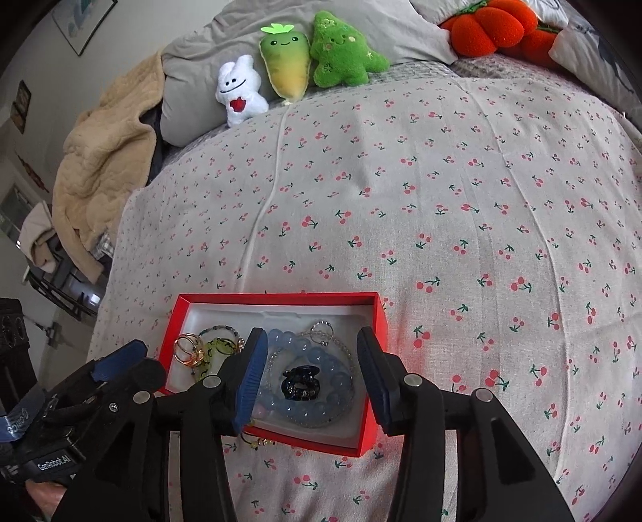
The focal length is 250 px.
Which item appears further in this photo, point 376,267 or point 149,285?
point 149,285

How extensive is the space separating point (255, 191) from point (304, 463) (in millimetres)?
330

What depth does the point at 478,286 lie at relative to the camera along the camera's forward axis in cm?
15.7

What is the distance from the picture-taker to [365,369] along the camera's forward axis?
9.6 cm

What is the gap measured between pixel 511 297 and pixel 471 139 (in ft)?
0.642

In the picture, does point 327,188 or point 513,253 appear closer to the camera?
point 513,253

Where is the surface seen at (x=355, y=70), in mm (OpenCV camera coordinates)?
(86, -414, 379)

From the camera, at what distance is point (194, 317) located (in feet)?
0.679

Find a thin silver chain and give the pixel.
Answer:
[323,331]

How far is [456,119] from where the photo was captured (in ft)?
0.750

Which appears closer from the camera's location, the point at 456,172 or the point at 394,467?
the point at 394,467

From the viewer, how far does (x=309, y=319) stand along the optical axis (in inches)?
6.44

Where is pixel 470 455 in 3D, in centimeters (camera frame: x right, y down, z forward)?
(4.7, 5.6, 4.7)

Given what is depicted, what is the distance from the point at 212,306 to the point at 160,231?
1.154 feet

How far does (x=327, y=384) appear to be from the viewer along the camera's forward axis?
137 millimetres

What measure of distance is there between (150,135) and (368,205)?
0.848 m

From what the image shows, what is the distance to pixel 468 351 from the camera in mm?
138

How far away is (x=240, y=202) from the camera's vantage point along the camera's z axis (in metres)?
0.339
